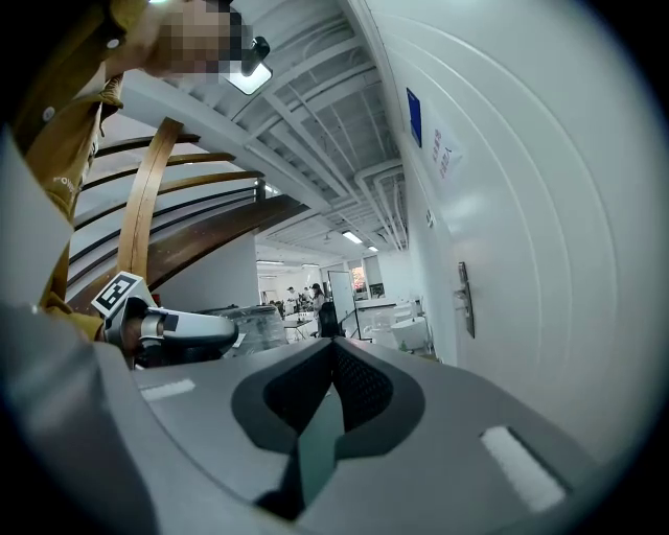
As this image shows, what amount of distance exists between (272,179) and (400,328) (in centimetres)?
298.5

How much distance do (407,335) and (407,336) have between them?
0.83 inches

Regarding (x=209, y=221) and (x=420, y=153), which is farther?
(x=209, y=221)

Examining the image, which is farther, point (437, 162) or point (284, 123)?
point (284, 123)

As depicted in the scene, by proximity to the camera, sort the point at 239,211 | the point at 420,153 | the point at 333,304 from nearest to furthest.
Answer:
the point at 420,153 → the point at 239,211 → the point at 333,304

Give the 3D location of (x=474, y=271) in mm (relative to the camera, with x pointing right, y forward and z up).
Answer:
(505, 458, -29)

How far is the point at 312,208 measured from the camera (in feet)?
7.503

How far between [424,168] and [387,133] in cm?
100.5

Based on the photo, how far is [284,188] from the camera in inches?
67.19

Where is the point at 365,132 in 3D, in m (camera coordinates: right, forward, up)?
(0.323, 1.317, 1.330)

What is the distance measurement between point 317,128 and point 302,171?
647 mm

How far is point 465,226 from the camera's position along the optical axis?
452 mm

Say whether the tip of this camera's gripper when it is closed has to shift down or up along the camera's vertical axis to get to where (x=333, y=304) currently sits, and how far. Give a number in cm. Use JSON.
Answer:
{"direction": "down", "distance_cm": 60.4}

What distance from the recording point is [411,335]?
2542 millimetres

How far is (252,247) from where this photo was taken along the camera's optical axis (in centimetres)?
280.8

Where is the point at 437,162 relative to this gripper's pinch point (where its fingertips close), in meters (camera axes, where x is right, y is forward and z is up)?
(0.429, 0.403, 0.463)

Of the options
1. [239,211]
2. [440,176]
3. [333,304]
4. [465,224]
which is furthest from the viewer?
[333,304]

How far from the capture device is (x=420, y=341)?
2511mm

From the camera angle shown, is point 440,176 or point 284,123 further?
point 284,123

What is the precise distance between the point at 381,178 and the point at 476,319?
5.340 feet

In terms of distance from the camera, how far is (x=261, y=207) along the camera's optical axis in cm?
140.6

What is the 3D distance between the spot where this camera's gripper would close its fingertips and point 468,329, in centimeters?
80.7

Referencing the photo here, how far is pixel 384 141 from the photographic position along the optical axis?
1.362 metres

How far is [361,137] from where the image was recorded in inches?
54.51

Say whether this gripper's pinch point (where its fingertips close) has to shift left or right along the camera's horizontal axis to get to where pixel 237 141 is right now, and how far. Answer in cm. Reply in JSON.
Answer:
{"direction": "left", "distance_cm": 78.1}

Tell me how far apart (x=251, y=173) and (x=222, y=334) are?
1573 mm

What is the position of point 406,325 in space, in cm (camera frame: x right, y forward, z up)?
(132.7, 263.4, -114.0)
